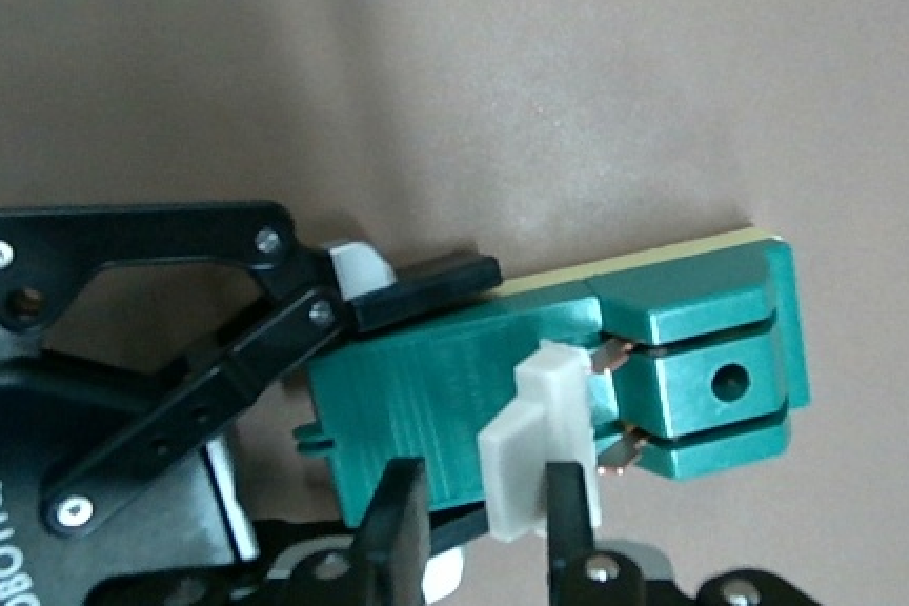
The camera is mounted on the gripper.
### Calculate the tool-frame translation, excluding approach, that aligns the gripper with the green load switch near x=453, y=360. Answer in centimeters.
Move the gripper 0.7 cm left and 2.7 cm up.

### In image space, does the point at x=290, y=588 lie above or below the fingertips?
In the photo, the point at x=290, y=588 is below the fingertips.

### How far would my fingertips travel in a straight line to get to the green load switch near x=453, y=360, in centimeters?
The gap is 3.7 cm.

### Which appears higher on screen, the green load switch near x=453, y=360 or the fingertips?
The green load switch near x=453, y=360 is higher in the 2D image.

